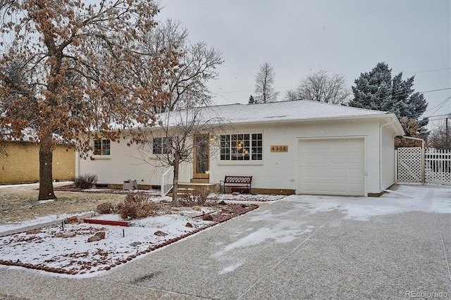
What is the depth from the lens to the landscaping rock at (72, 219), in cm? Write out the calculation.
Opposite edges: (63, 221), (78, 219)
True span across the view ≈ 32.5 cm
Span in pixels = √((78 − 63)² + (221 − 219)²) = 15 px
Focal length ≈ 340 px
Distance from the camera = focal length × true span / span in pixels = 340 × 32.5 / 15 = 736.7 cm
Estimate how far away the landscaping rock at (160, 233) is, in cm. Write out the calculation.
Opposite edges: (154, 232), (166, 235)
True span across the view ≈ 22.4 cm
Span in pixels = √((166 − 154)² + (235 − 232)²) = 12 px
Distance from the camera = focal length × true span / span in pixels = 340 × 22.4 / 12 = 634.7 cm
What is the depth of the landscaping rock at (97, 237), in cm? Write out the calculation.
Opposite edges: (87, 239), (105, 235)
True span across the view ≈ 31.6 cm
Span in pixels = √((105 − 87)² + (239 − 235)²) = 18 px
Distance from the camera = focal length × true span / span in pixels = 340 × 31.6 / 18 = 596.9 cm
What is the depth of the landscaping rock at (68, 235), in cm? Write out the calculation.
Opposite edges: (58, 235), (75, 235)
True span across the view ≈ 31.3 cm
Span in pixels = 75 − 58 = 17 px
Distance from the camera = focal length × true span / span in pixels = 340 × 31.3 / 17 = 626.0 cm
